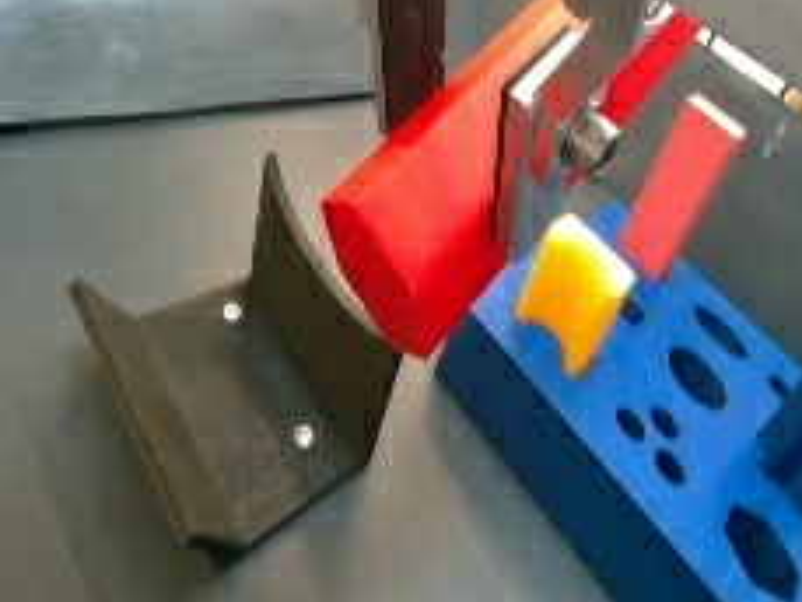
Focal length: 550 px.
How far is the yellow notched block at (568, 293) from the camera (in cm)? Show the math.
True size ≈ 5.1 cm
Edge pixels: (531, 272), (613, 319)
Size in the image = √((613 − 531)² + (319 − 272)²) = 95 px
Distance from the camera = focal length × true size ÷ size in the image = 550 × 5.1 ÷ 95 = 29.5 cm
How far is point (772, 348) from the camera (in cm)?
42.5
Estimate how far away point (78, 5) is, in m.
0.38
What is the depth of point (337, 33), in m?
0.54
